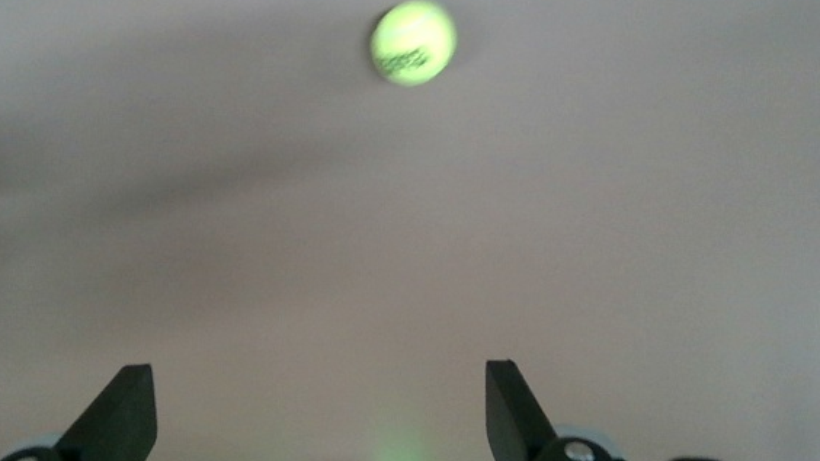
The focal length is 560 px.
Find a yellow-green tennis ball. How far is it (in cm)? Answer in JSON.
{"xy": [415, 37], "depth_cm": 47.0}
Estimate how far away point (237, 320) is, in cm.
61.4
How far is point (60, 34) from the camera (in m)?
0.50
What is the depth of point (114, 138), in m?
0.53
